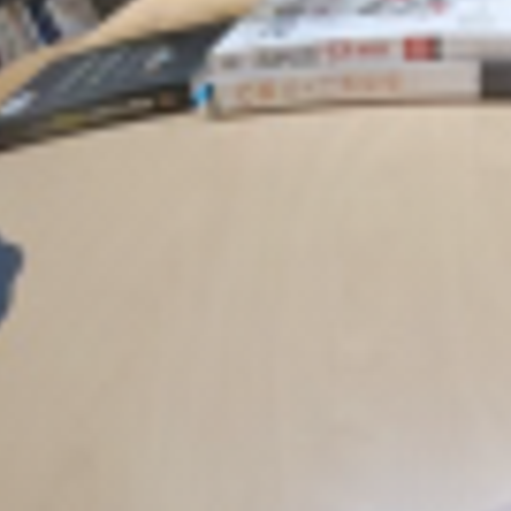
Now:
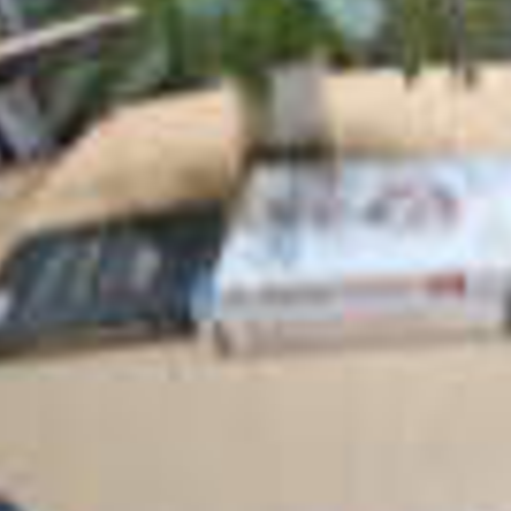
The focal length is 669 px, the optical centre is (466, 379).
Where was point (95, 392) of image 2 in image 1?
[91, 152]
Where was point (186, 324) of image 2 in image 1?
[186, 97]
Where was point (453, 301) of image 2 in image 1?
[429, 64]
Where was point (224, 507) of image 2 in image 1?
[179, 215]
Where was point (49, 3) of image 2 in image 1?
out of view
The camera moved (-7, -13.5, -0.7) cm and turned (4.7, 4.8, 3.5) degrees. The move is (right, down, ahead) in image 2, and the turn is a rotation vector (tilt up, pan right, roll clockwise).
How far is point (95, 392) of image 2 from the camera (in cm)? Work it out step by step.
In image 1: (91, 152)
Lens distortion: too large to triangulate
Estimated depth: about 44.6 cm
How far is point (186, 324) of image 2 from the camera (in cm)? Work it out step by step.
In image 1: (186, 97)
Lens distortion: too large to triangulate
Estimated depth: about 48.1 cm
